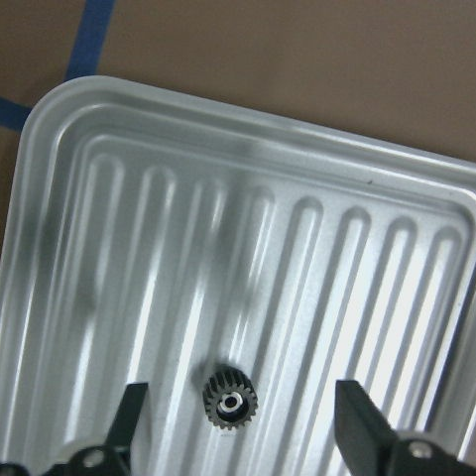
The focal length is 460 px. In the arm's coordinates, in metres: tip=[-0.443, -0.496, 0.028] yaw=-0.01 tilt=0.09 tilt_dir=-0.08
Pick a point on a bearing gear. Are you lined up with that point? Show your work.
Bearing gear: pixel (230, 401)
Going straight down, the gripper lands at: (231, 376)
Error right in the picture ≈ -0.001 m
Error up in the picture ≈ -0.012 m
Picture right, in the arm's axes = (cos(yaw), sin(yaw)) = (cos(-0.01), sin(-0.01)) = (1.000, -0.010)
Picture up, in the arm's axes = (-sin(yaw), cos(yaw)) = (0.010, 1.000)
Move = error right × picture right + error up × picture up = -0.001 × (1.000, -0.010) + (-0.012) × (0.010, 1.000) = (-0.001, -0.012) m
Target = tip + move = (-0.443, -0.496) + (-0.001, -0.012) = (-0.444, -0.508) m
Distance to move = √((-0.001)² + (-0.012)²) = 0.012 m
Lined up (within 0.02 m)? 0.012 < 0.02, so yes
